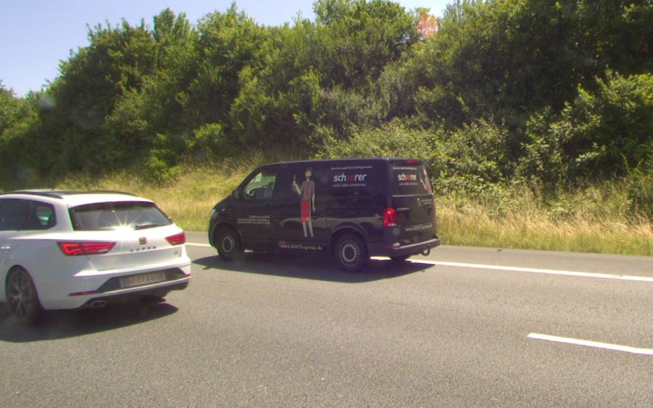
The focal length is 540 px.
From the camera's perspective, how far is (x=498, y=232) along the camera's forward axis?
44.2 ft

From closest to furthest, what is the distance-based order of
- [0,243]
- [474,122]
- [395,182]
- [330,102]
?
[0,243] → [395,182] → [474,122] → [330,102]

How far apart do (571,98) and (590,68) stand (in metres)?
1.42

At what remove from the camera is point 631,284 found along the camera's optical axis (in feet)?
25.0

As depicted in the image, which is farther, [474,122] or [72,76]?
[72,76]

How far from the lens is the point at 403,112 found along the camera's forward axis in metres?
25.8

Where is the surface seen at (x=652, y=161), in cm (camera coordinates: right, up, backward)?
(1062, 130, -1649)

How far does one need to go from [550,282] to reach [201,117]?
2728 centimetres

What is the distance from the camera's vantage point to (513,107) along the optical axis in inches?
838

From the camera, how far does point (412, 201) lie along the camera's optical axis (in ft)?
29.8

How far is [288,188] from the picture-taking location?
10.1 meters

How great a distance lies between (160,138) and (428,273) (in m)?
27.0

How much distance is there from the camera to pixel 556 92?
69.8 ft

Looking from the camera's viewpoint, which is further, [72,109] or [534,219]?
[72,109]

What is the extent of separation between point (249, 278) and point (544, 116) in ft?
44.1

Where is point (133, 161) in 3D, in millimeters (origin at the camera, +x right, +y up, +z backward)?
(-11775, 2519, -34345)

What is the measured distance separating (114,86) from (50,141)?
6.58 m

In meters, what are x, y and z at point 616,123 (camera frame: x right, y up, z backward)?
(9.66, 2.58, -16.95)

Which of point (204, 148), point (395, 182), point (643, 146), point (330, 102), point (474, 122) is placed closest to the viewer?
point (395, 182)

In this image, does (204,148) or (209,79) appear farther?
(209,79)

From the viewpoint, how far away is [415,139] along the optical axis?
2149 centimetres

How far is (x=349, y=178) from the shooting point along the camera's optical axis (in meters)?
9.24

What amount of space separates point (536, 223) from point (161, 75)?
30149mm
